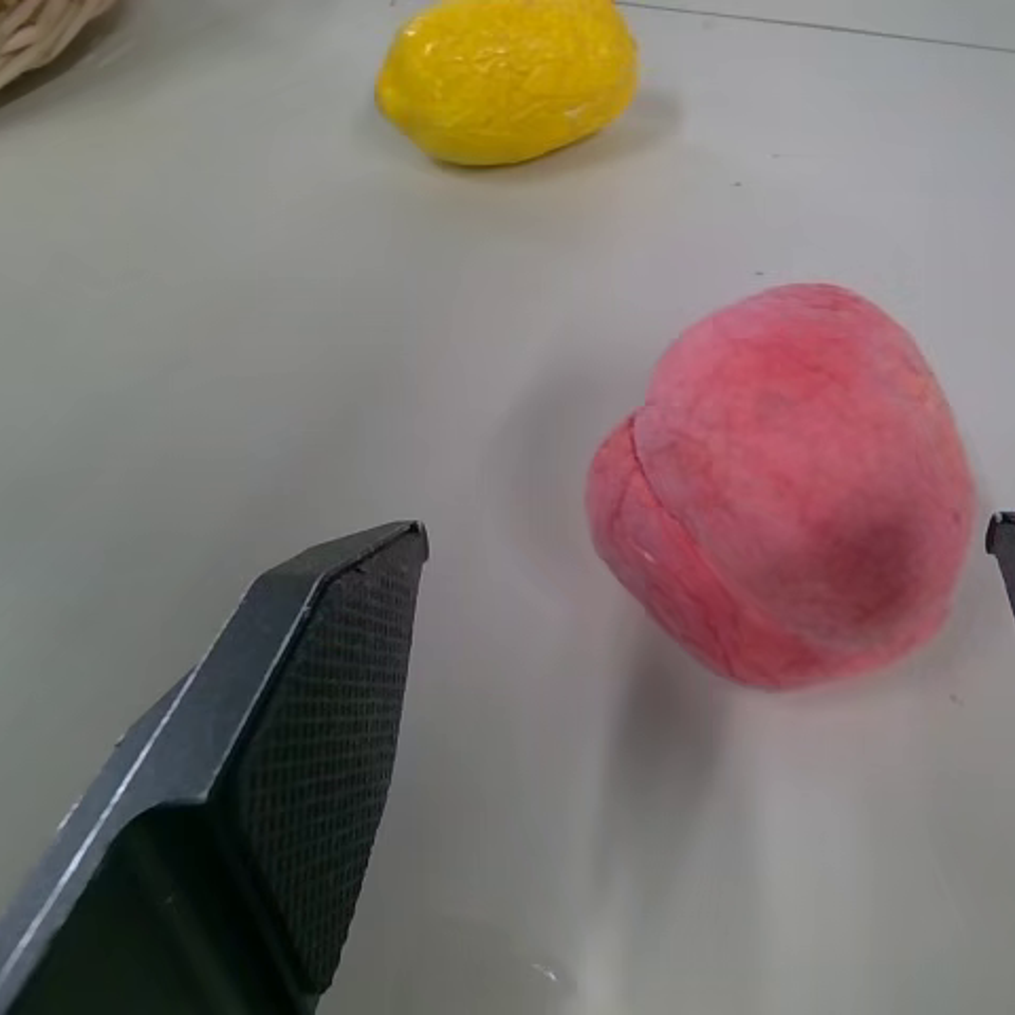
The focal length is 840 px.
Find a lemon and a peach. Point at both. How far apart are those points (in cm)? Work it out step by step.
Lemon: pixel (510, 79), depth: about 22.8 cm
Peach: pixel (783, 487), depth: about 12.5 cm
Gap across the image: about 12.8 cm
Depth gap = 22.8 - 12.5 = 10.3 cm
Straight-line distance = sqrt(gap across the image^2 + depth gap^2) = sqrt(12.8^2 + 10.3^2) = 16.4 cm
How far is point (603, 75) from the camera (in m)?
0.239
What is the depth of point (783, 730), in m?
0.147
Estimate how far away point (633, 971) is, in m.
0.123
